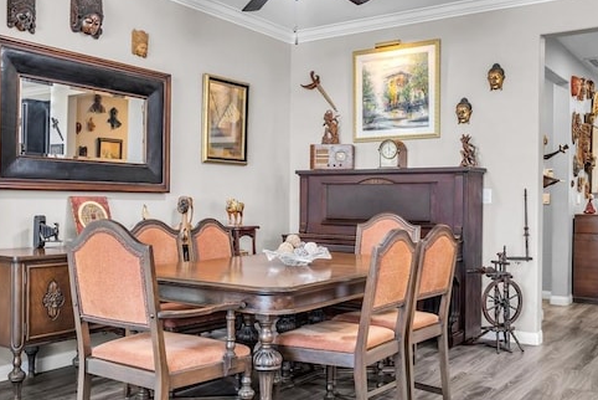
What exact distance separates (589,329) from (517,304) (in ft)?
3.76

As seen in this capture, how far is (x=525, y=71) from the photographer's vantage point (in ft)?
16.9

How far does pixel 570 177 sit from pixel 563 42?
148cm

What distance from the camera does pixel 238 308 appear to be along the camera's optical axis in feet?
8.56

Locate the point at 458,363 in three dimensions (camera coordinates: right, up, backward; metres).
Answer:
(1.09, -1.12, -4.46)

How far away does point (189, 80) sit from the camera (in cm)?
513

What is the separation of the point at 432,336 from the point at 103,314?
5.65 feet

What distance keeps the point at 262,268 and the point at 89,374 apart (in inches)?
39.6

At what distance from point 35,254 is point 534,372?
3172mm

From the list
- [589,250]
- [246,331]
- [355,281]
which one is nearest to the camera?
[355,281]

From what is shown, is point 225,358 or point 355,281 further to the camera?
point 355,281

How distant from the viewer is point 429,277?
3.28 m

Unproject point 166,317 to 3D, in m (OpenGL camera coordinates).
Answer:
(-0.48, -0.42, -2.34)

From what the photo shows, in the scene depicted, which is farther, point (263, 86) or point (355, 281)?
point (263, 86)

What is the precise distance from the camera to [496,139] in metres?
5.26

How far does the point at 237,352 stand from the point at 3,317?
153 centimetres

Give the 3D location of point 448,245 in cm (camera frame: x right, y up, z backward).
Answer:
(78, -24, -340)

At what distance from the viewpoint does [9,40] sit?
3.80 m

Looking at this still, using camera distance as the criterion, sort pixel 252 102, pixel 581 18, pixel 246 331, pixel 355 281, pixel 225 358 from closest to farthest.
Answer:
pixel 225 358
pixel 355 281
pixel 246 331
pixel 581 18
pixel 252 102

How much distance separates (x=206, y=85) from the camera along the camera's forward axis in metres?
5.26

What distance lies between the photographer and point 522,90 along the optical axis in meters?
5.15

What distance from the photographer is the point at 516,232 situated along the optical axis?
517cm

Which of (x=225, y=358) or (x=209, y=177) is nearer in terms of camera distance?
(x=225, y=358)
